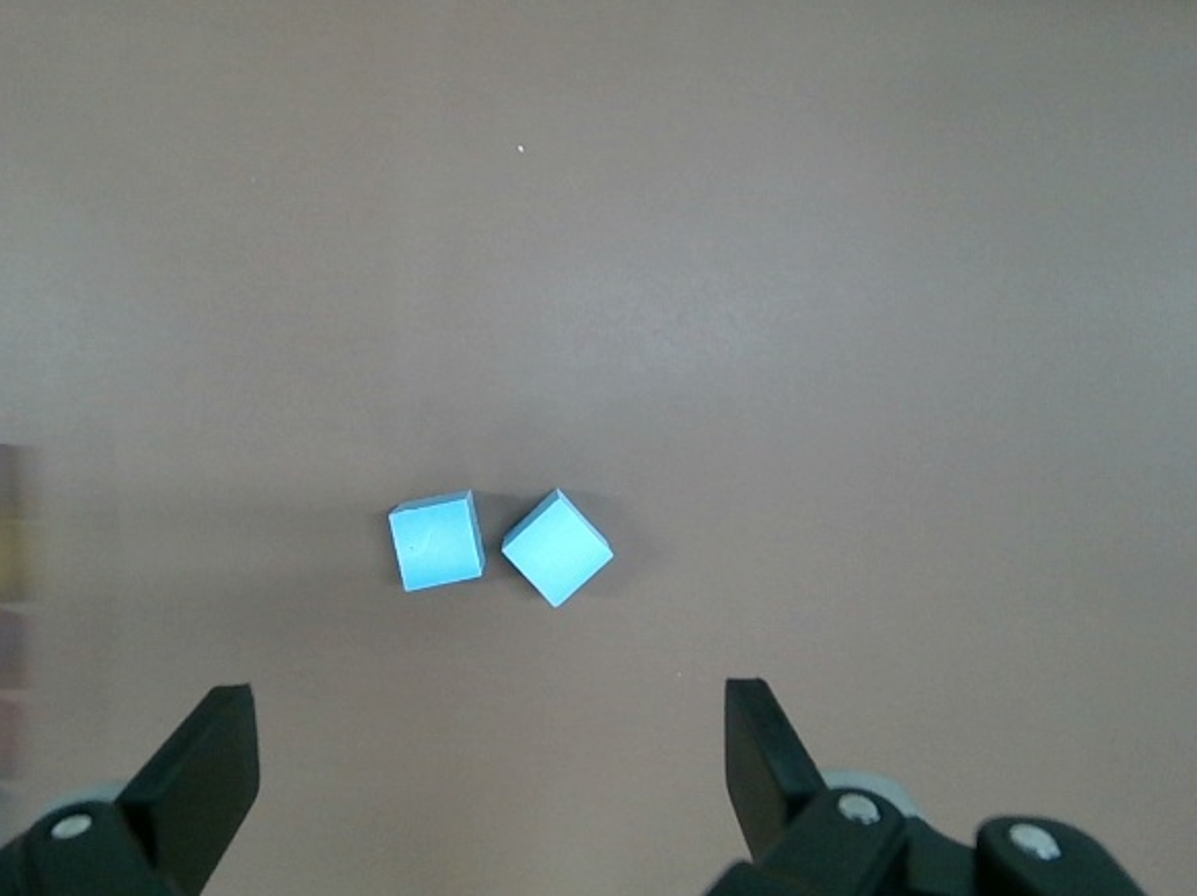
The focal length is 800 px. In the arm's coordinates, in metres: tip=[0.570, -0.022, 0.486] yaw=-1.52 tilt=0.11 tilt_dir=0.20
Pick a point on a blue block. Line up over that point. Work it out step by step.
Blue block: at (554, 545)
Where the gripper would land: (536, 475)
Error right in the image ≈ 0.014 m
Error up in the image ≈ -0.049 m
Image right, in the arm's axes = (cos(yaw), sin(yaw)) = (cos(-1.52), sin(-1.52)) = (0.051, -0.999)
Image up, in the arm's axes = (-sin(yaw), cos(yaw)) = (0.999, 0.051)
Move = error right × image right + error up × image up = 0.014 × (0.051, -0.999) + (-0.049) × (0.999, 0.051) = (-0.048, -0.016) m
Target = tip + move = (0.570, -0.022) + (-0.048, -0.016) = (0.522, -0.038) m
Length of the move = √((-0.048)² + (-0.016)²) = 0.051 m
Lined up already (within 0.02 m)? 0.051 ≥ 0.02, so no
